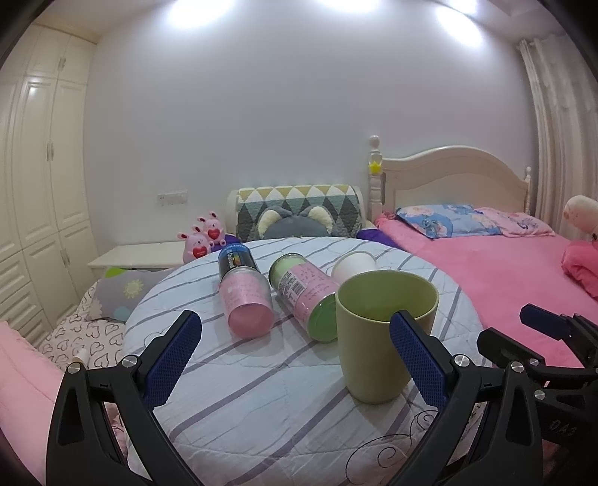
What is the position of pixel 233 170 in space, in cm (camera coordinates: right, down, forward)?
(-36.0, -45.2, 129.3)

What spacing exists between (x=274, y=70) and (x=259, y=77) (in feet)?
0.330

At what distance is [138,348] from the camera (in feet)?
0.707

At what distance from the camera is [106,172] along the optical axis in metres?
1.256

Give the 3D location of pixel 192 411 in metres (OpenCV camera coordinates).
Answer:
(-0.089, 0.145, 0.150)

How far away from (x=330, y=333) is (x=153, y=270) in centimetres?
120.3

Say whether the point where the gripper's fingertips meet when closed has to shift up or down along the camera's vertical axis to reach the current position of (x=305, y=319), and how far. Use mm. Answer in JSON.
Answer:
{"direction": "down", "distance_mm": 40}

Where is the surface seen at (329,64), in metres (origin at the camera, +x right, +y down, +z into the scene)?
(0.213, -1.085, 1.056)

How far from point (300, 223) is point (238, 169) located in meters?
0.550

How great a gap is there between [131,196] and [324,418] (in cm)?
174.9

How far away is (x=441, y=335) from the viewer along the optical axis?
22.0 centimetres

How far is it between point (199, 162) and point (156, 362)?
1.431m

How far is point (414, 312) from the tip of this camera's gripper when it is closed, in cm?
10.8

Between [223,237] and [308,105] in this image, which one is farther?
[308,105]

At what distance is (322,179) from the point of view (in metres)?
1.313

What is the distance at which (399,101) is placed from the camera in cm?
112.7

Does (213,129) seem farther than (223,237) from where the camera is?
Yes

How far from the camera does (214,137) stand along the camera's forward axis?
1.220m

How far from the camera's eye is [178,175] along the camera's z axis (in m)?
1.295

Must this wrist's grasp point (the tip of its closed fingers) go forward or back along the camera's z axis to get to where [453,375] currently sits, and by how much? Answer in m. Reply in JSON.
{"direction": "back", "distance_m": 0.075}

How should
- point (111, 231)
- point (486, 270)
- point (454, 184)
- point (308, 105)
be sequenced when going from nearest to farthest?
point (486, 270) < point (308, 105) < point (454, 184) < point (111, 231)

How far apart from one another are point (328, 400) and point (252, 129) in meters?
1.350

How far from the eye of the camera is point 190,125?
1.185 m

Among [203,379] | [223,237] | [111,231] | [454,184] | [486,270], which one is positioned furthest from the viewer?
[111,231]

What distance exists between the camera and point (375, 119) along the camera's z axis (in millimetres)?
1179

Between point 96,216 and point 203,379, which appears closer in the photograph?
point 203,379

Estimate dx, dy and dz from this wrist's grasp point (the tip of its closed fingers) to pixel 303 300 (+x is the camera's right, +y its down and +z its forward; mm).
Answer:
(11, 23, 112)
